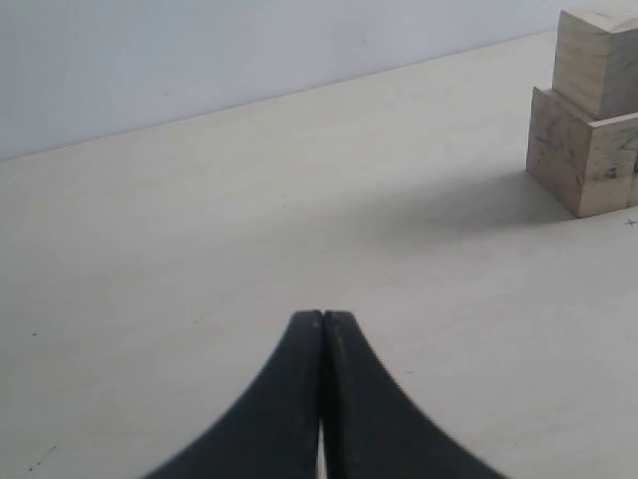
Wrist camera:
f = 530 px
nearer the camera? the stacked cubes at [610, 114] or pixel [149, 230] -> the stacked cubes at [610, 114]
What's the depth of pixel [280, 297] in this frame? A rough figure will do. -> 386 millimeters
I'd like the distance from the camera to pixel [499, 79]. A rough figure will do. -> 616 millimeters
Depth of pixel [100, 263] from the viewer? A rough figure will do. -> 450 millimeters
